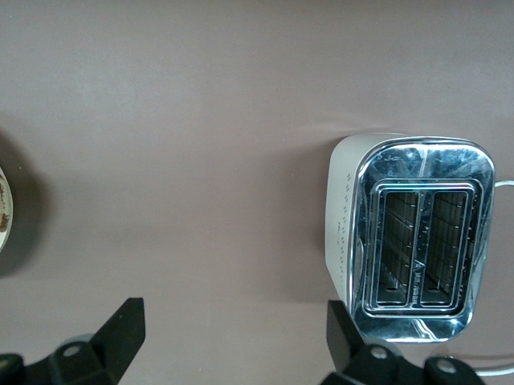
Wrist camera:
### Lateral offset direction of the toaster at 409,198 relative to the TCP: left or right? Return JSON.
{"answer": "right"}

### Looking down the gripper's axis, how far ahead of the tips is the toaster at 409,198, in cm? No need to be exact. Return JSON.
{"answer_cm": 19}

